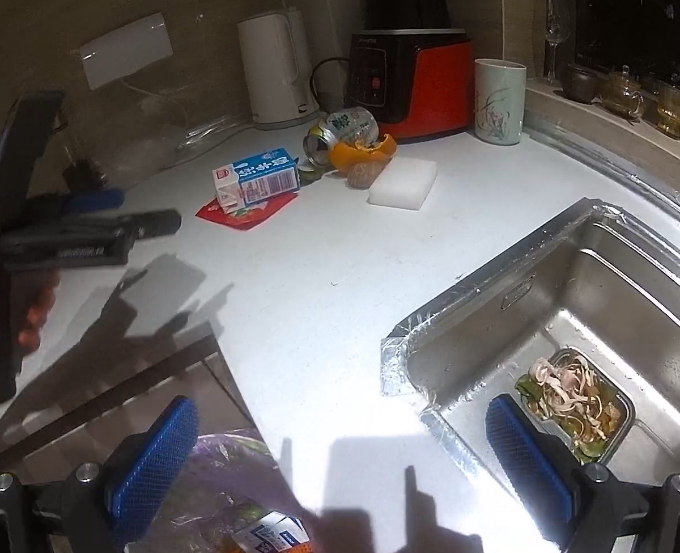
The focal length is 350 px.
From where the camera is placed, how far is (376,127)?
49.8 cm

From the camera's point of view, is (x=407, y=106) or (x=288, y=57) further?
(x=288, y=57)

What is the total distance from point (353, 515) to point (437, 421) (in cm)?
8.2

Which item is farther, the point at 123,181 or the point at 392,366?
the point at 123,181

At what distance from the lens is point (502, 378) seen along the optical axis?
41.7cm

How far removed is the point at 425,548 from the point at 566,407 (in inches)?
13.44

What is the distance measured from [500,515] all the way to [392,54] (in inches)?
22.20

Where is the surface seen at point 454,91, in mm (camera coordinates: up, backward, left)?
(311, -501, -189)

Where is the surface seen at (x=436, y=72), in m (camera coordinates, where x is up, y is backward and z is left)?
(0.325, -0.470, -0.151)

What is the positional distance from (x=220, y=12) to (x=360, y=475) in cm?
86.1

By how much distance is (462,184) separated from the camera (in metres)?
0.422

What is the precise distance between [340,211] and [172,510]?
1.430 ft

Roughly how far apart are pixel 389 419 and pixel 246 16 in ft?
2.755

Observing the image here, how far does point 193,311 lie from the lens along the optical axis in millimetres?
313

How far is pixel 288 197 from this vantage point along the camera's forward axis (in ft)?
1.454

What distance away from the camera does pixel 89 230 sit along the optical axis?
0.156 meters

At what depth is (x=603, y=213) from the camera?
0.367m

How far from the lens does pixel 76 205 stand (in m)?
0.222

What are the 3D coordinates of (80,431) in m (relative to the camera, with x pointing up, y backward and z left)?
(-0.168, -0.283, 0.293)

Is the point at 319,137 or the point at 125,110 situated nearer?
the point at 319,137

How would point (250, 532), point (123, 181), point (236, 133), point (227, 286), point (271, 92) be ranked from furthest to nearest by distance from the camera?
point (236, 133) > point (271, 92) > point (123, 181) > point (250, 532) > point (227, 286)

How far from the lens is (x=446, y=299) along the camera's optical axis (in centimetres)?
28.5

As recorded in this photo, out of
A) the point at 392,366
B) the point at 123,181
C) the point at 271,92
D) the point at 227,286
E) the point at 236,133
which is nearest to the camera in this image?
the point at 392,366
